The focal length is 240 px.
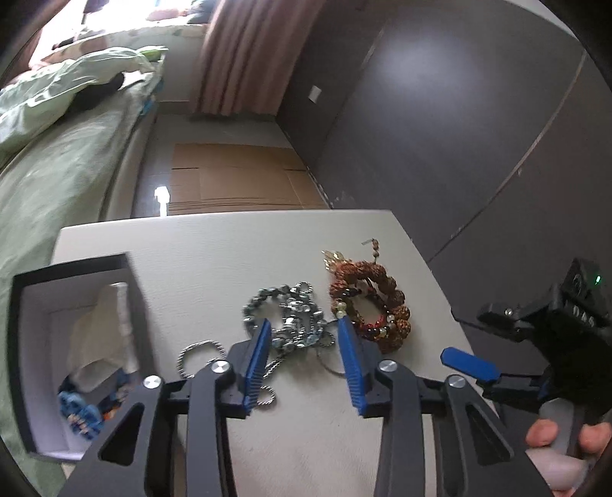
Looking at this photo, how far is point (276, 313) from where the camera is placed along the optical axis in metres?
0.190

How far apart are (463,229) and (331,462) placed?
0.627 m

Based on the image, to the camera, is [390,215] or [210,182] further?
[210,182]

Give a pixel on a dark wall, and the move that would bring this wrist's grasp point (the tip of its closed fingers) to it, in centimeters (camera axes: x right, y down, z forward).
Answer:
[440,115], offset (39.9, -47.1, 38.4)

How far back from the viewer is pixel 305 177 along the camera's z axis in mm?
1144

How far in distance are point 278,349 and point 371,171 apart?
0.801 metres

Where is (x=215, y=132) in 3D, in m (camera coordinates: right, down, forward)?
(-0.524, -0.742, 1.135)

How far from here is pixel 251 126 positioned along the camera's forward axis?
1315mm

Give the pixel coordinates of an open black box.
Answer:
[23,344]

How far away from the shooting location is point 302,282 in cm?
21.5

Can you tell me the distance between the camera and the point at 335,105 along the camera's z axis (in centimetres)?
91.2

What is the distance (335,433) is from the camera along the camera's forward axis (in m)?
0.144

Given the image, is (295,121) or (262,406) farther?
(295,121)

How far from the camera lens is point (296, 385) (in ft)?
0.523

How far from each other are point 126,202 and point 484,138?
3.198 ft

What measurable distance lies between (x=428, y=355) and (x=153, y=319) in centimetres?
26.3

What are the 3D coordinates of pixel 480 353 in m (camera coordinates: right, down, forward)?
(0.495, 0.259, 0.494)

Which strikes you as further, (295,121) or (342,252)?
(295,121)

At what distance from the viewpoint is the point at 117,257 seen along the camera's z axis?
0.105m

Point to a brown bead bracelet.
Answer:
(371, 306)

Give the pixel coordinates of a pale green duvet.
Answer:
[57,96]

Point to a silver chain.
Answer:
(199, 356)

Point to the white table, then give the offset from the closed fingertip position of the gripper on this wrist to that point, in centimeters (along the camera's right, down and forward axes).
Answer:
(237, 249), offset (-6.3, -4.7, 8.2)
